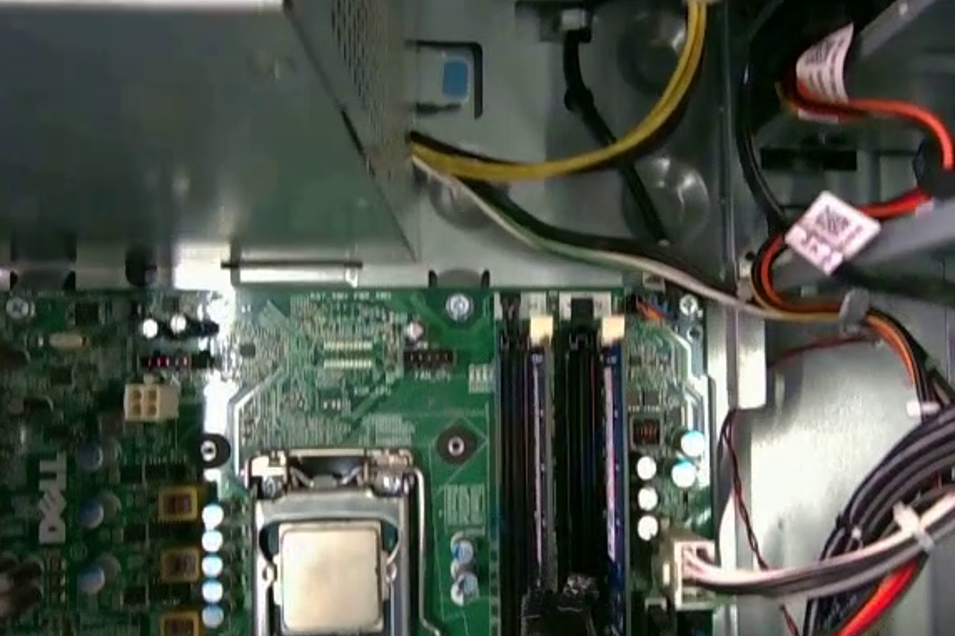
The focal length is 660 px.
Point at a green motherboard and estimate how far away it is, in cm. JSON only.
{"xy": [343, 369], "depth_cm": 20.4}
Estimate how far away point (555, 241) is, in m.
0.204
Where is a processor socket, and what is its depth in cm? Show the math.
Position in the image: (331, 576)
Opposite edges: (276, 579), (383, 579)
Span in the image = 383 − 276 = 107 px
Real span ≈ 3.1 cm
Distance = focal length × real span ÷ span in the image = 660 × 3.1 ÷ 107 = 19.1 cm
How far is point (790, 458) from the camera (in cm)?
22.9
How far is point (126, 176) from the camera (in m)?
0.121
